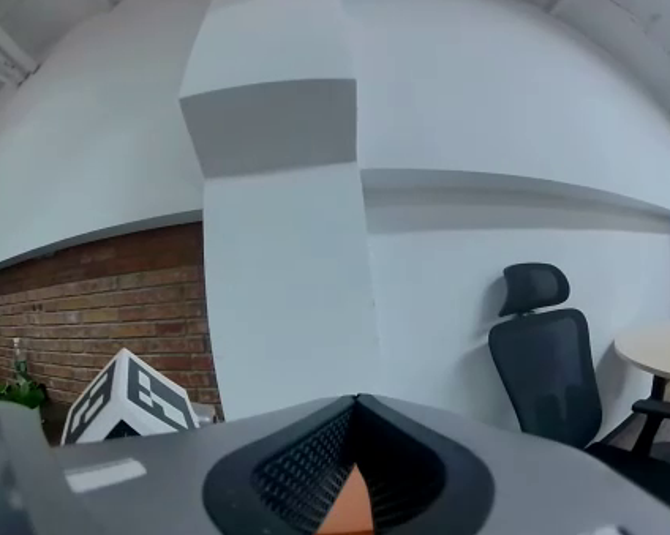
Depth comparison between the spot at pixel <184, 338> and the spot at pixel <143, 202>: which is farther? Of the spot at pixel <184, 338> and the spot at pixel <143, 202>, the camera is farther from the spot at pixel <184, 338>.
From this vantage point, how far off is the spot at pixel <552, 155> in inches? The distance from the camera to the spot at pixel <552, 155> is 26 in.
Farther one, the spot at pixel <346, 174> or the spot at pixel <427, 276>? Between the spot at pixel <346, 174> and the spot at pixel <427, 276>, the one lying at greater depth is the spot at pixel <427, 276>.
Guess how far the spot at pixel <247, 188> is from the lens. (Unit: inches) The image puts the spot at pixel <247, 188> at a depth of 23 in.
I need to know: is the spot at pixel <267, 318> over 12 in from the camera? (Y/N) Y
